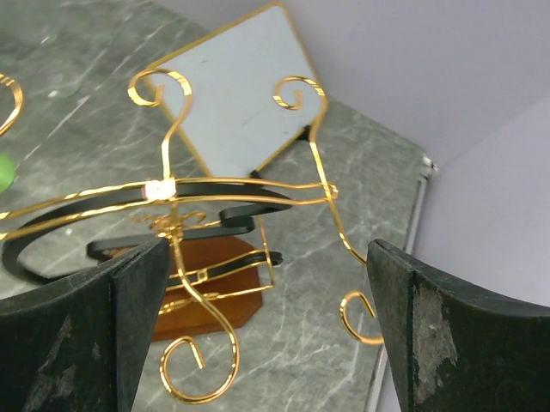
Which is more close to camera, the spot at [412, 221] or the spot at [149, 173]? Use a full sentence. In this photo, of the spot at [412, 221] and the spot at [149, 173], the one closer to the camera is the spot at [149, 173].
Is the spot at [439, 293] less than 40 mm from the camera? nope
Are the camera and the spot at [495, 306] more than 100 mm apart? nope
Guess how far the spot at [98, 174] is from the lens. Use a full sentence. The distance from the camera to the spot at [98, 174] is 507 mm.
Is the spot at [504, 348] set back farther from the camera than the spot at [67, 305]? nope
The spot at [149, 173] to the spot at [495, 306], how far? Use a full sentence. distance from the spot at [149, 173] to the spot at [495, 306] is roughly 531 mm
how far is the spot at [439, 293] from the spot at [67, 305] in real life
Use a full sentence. A string stretched from the spot at [67, 305] to the spot at [439, 293] would measure 89 mm.
